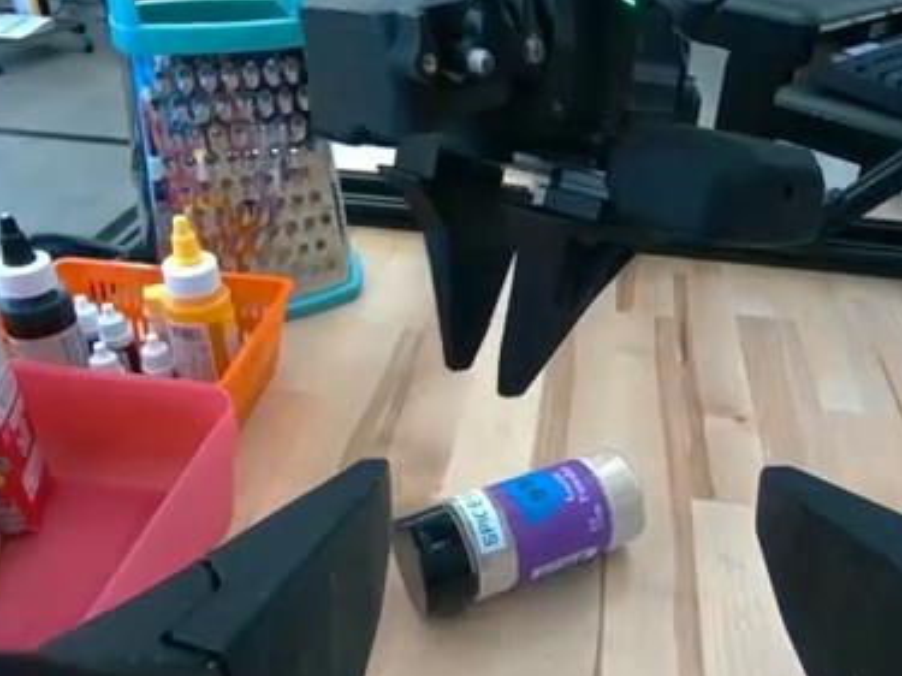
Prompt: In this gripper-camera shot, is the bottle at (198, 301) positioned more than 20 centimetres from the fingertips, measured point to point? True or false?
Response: true

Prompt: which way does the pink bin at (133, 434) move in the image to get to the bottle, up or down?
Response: up

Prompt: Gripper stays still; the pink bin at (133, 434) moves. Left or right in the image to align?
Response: right

